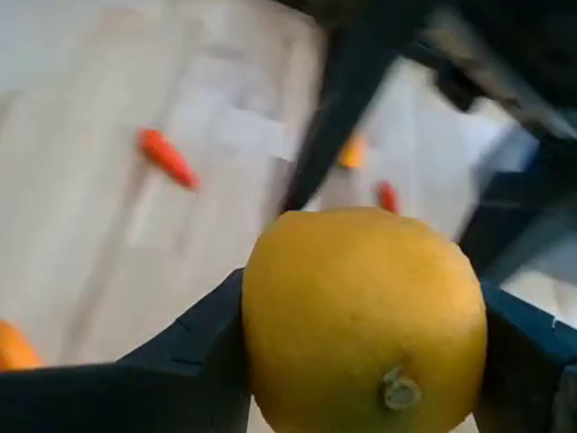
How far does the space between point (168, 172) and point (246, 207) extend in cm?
6.3

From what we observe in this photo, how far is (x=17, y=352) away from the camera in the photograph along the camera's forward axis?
22.8 cm

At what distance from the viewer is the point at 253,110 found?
38.0 cm

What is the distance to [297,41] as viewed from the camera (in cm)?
45.3

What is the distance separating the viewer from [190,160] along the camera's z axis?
33.3cm

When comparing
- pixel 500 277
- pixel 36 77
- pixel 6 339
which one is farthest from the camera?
pixel 36 77

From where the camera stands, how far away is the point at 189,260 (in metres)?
0.29

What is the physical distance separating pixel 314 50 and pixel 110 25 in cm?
20.3

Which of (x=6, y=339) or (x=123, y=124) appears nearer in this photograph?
(x=6, y=339)

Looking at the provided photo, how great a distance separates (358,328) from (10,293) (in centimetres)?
25.1

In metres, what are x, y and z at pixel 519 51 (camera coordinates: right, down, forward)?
(0.072, -0.052, 0.122)

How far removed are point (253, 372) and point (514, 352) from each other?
1.90 inches

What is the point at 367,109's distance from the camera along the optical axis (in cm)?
11.8

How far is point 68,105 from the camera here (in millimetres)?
321

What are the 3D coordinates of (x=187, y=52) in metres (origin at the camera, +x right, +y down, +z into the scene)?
(-0.092, -0.152, 0.389)

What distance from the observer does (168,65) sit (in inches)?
14.73

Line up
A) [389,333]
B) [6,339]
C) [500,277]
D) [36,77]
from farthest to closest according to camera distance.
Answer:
[36,77] > [6,339] > [500,277] > [389,333]

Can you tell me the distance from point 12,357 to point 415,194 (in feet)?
1.09

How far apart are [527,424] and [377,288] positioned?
0.115ft

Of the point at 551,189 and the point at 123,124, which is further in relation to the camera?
the point at 123,124

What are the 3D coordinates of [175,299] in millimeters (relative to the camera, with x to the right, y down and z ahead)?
(-74, 54, 276)

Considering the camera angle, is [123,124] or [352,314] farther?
[123,124]

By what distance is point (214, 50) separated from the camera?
1.319ft
